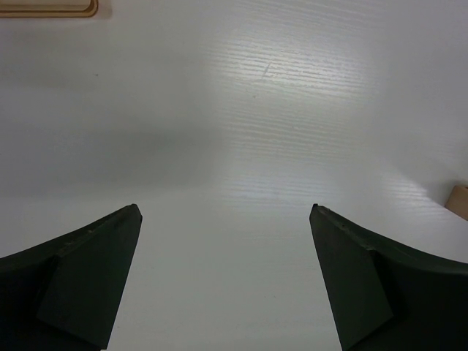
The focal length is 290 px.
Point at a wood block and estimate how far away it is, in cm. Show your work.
Pixel: (455, 199)
Edges: (456, 186), (456, 213)
Apparent size = 213 - 186 = 27 px
True size ~ 3.1 cm
Depth = focal length * true size / apparent size = 290 * 3.1 / 27 = 33.3 cm
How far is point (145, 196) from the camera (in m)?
0.249
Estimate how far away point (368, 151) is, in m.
0.277
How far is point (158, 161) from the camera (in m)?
0.238
